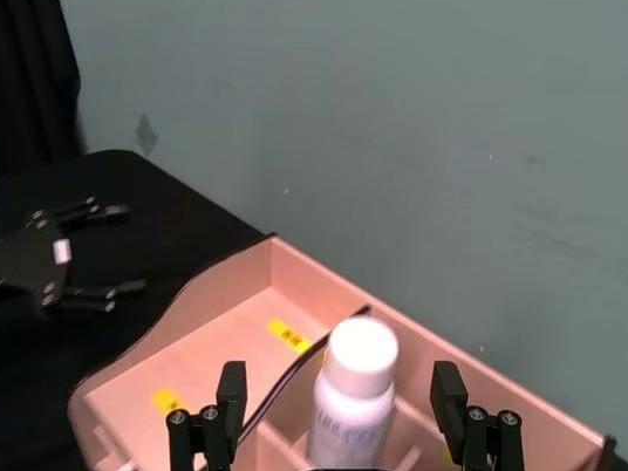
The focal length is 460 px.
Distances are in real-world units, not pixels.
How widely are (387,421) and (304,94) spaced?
1.220ft

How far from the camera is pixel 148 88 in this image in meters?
0.728

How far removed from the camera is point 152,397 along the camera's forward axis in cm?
31.6

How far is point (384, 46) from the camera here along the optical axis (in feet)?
1.376

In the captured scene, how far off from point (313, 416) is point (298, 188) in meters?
0.357

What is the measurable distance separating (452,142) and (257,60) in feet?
0.859

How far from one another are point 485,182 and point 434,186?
52mm

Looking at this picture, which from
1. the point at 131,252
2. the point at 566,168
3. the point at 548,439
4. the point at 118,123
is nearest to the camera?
the point at 548,439

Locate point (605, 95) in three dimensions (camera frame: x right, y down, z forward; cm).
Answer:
(20.4, -9.8, 31.7)

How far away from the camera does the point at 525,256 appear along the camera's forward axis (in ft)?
1.321

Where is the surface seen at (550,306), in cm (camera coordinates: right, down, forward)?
(20.9, 6.3, 40.5)

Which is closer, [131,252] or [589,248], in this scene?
[589,248]

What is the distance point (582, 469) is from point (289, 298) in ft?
0.787

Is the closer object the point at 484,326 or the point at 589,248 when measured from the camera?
the point at 589,248

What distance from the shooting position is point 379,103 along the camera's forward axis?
0.447 meters

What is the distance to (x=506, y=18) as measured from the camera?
0.341 metres

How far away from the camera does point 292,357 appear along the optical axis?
1.165 feet

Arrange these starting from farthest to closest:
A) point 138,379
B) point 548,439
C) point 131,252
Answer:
point 131,252 → point 138,379 → point 548,439

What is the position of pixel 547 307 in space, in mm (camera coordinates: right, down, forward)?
(208, 64, 407)

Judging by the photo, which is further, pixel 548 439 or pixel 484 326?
pixel 484 326

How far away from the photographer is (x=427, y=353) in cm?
31.6

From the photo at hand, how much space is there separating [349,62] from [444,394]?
1.237 ft

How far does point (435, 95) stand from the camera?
404 mm
